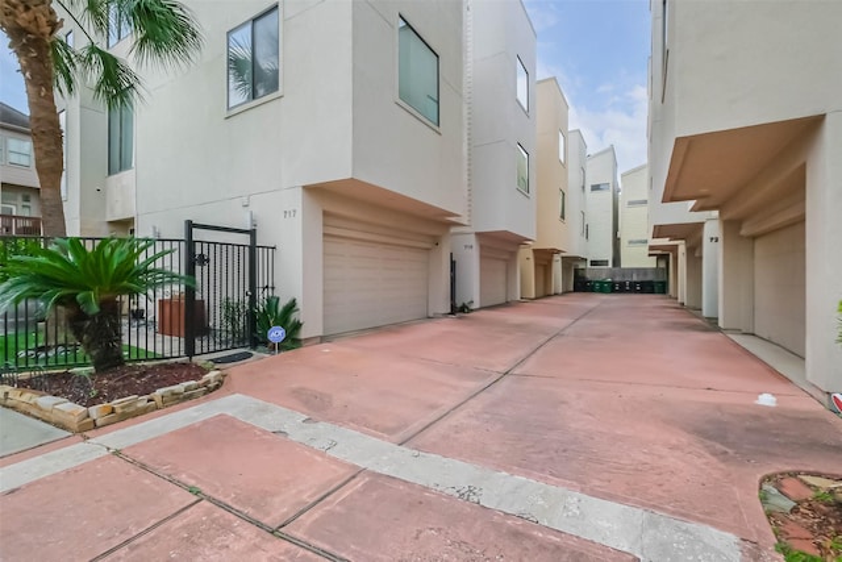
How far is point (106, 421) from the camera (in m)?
3.638
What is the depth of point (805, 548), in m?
2.006
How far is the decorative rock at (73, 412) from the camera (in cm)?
356.9
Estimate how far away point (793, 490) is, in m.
2.539
